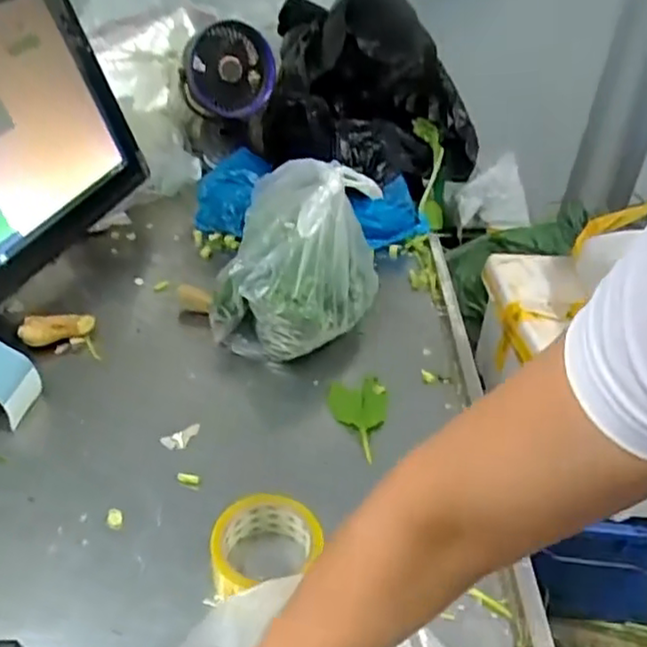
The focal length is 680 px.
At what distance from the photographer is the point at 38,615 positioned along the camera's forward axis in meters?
0.564

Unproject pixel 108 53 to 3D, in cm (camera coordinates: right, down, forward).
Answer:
(-41.4, -52.0, 130.5)

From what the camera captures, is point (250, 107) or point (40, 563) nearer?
point (40, 563)

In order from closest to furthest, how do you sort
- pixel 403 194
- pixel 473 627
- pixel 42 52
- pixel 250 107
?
pixel 473 627 < pixel 42 52 < pixel 403 194 < pixel 250 107

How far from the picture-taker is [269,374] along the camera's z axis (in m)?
0.849

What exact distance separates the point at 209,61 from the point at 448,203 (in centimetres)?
141.5

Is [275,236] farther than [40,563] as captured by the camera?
Yes

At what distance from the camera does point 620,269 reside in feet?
0.898

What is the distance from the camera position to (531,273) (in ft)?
4.336

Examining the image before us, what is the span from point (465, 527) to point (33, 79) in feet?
2.788

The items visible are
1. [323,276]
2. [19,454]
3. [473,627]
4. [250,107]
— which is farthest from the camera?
[250,107]

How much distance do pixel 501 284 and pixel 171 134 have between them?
0.680 m

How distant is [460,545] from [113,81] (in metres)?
1.173

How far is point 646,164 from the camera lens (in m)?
2.189

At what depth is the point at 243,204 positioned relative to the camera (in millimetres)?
1081

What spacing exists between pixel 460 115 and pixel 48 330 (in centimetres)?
86.7

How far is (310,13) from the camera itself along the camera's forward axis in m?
1.577

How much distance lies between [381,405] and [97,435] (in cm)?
31.2

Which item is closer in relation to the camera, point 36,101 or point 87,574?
point 87,574

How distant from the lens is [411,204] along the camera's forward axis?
1095 millimetres

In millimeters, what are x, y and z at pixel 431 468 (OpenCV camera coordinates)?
(55, 74, 346)

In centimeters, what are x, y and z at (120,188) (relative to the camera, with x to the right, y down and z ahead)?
(-31.6, -20.9, 105.4)

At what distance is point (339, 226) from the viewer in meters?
0.801
